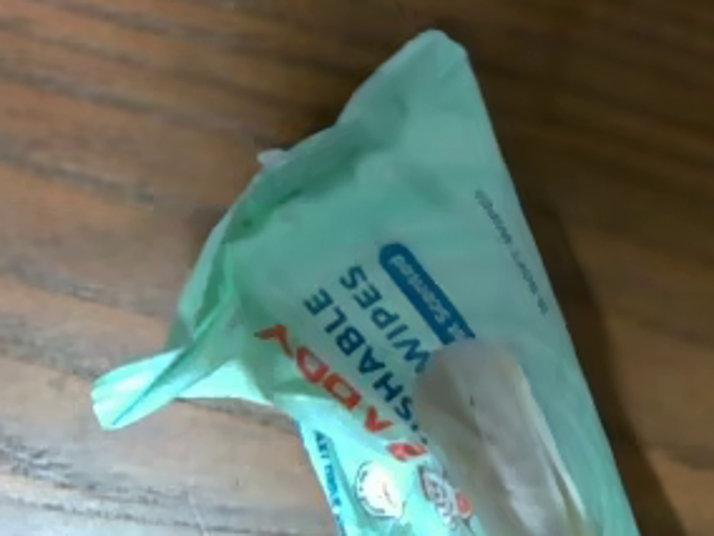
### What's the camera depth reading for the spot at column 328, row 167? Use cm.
Somewhere near 13.3 cm.

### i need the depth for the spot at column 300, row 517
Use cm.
15.9 cm.

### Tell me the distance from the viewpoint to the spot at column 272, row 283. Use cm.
12.5 cm or so.

